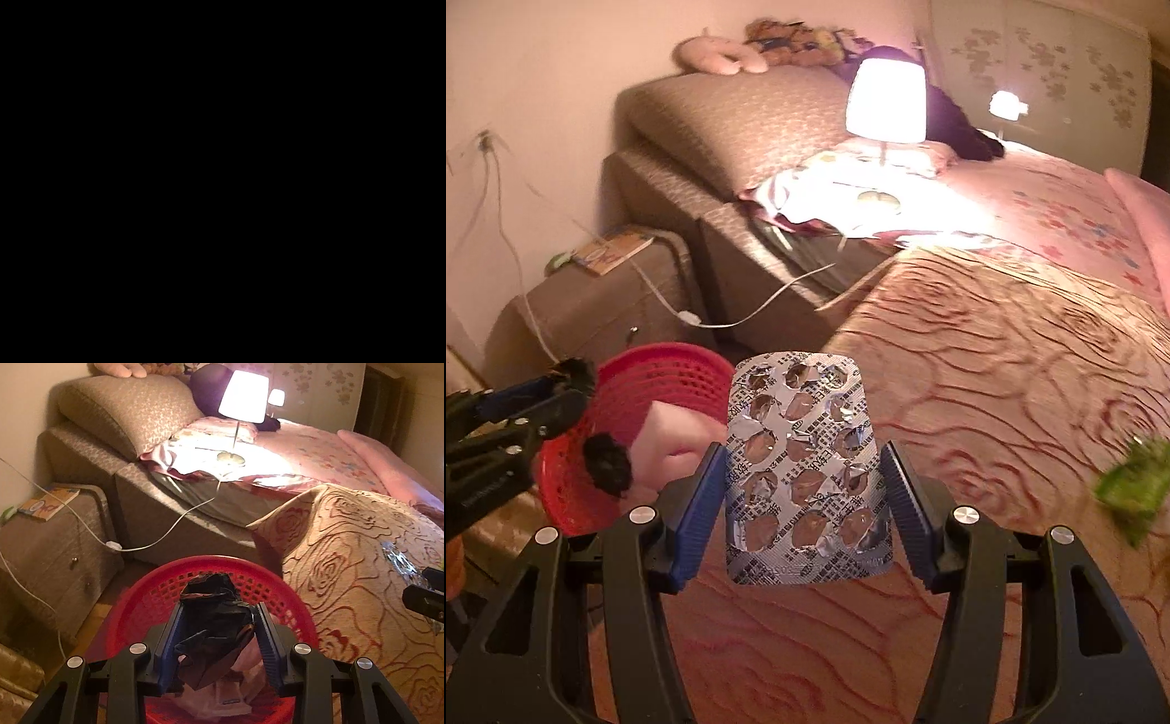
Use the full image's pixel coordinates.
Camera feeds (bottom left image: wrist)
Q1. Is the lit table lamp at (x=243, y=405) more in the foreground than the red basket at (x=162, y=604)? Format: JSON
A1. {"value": false}

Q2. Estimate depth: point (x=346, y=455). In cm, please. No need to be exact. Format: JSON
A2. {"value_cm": 115}

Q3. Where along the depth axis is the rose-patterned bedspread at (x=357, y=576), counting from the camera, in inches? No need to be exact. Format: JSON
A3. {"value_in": 7}

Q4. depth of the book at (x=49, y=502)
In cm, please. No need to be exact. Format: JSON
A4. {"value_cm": 58}

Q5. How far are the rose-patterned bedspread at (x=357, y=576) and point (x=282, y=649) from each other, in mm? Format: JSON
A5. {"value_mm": 147}

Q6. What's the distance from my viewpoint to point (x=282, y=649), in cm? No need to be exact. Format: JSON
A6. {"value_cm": 7}

